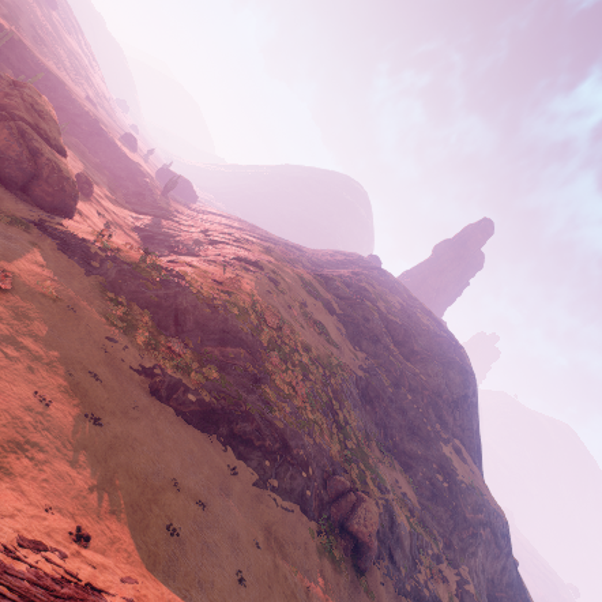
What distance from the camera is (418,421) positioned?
164 ft

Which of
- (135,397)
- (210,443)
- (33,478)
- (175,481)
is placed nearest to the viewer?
(33,478)

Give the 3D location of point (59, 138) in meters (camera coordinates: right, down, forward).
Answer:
(-16.55, -11.18, 30.09)

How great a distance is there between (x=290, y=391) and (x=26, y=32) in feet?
243

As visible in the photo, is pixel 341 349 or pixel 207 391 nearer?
pixel 207 391

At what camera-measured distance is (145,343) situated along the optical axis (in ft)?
76.8

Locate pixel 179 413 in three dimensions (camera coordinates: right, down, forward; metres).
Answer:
(-6.25, 5.77, 22.74)

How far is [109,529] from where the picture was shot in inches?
522

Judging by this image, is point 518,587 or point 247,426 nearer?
point 247,426

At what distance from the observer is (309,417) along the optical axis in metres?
30.4

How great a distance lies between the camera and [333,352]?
43493mm

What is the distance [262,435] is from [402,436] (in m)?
25.8

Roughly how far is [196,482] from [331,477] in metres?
12.1

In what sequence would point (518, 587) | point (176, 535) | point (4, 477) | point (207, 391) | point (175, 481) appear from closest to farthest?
point (4, 477), point (176, 535), point (175, 481), point (207, 391), point (518, 587)

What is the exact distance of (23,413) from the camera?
1388cm

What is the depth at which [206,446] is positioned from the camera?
2281 centimetres

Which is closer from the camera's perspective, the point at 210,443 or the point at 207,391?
the point at 210,443

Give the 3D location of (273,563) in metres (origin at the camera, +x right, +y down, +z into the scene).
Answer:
(-1.25, 11.90, 20.11)

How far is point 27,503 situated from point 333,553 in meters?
19.4

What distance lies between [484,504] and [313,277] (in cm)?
3322

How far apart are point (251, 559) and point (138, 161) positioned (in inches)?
2718

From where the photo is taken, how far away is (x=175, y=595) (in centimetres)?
1304

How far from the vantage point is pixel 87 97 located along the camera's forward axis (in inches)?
3094
